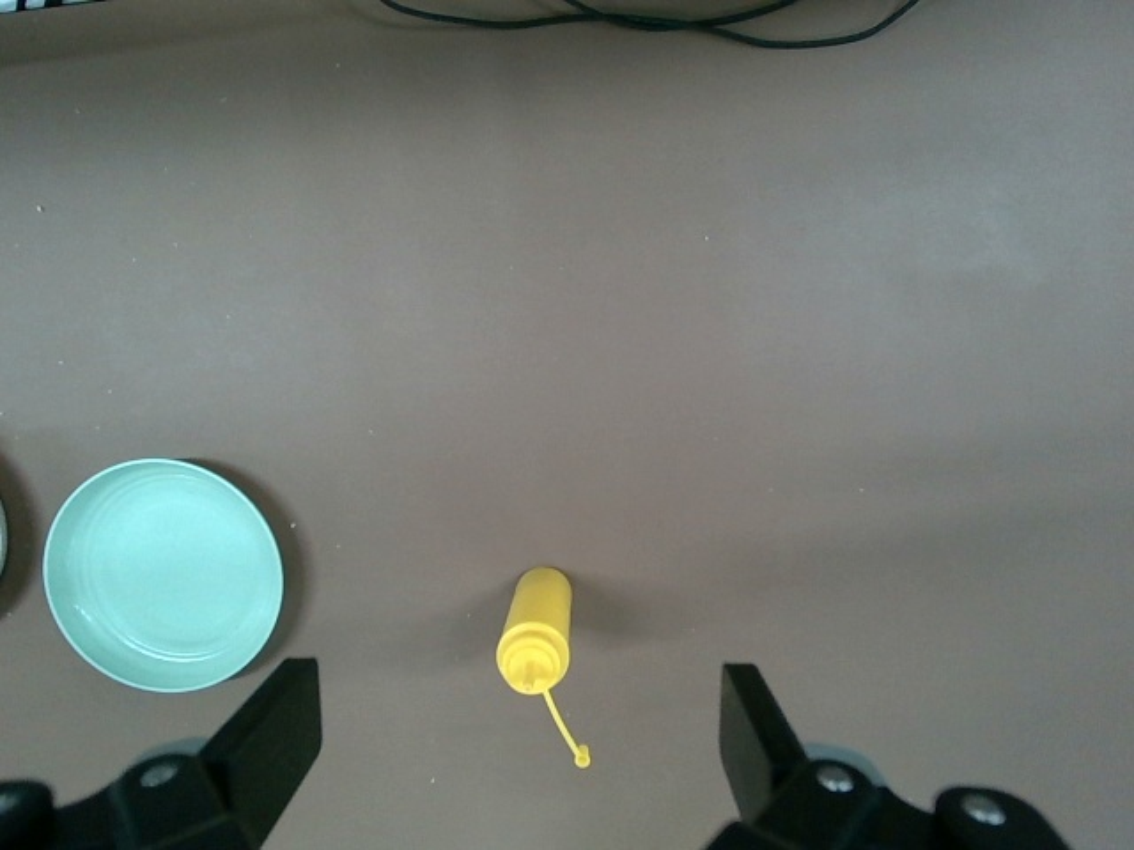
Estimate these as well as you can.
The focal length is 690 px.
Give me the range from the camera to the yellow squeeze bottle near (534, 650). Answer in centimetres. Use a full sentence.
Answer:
In this image, the depth of the yellow squeeze bottle near (534, 650) is roughly 43.7 cm.
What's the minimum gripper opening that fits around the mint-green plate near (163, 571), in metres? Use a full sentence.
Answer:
The width across the mint-green plate near (163, 571) works out to 0.198 m.
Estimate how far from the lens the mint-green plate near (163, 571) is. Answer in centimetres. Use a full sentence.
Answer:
From where the picture was taken, the mint-green plate near (163, 571) is about 58.3 cm away.
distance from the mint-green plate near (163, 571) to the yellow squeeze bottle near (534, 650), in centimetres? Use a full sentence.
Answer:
The distance separating the mint-green plate near (163, 571) and the yellow squeeze bottle near (534, 650) is roughly 35.7 cm.
